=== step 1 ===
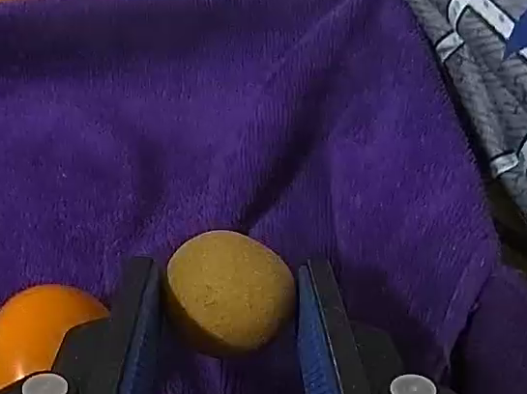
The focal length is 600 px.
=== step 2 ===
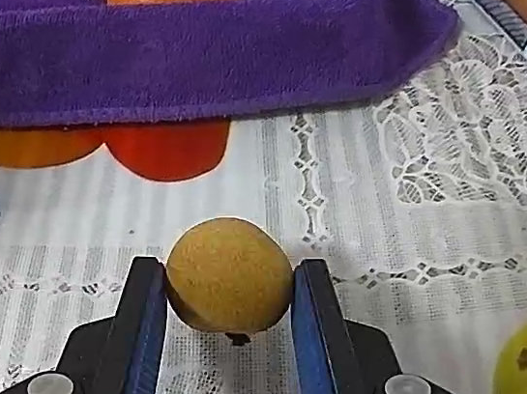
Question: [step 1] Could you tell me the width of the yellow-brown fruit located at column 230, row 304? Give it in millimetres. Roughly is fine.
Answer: 25

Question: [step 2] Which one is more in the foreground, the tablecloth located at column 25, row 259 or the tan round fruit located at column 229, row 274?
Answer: tan round fruit

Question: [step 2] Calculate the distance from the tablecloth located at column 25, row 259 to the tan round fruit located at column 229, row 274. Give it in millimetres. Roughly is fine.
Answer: 70

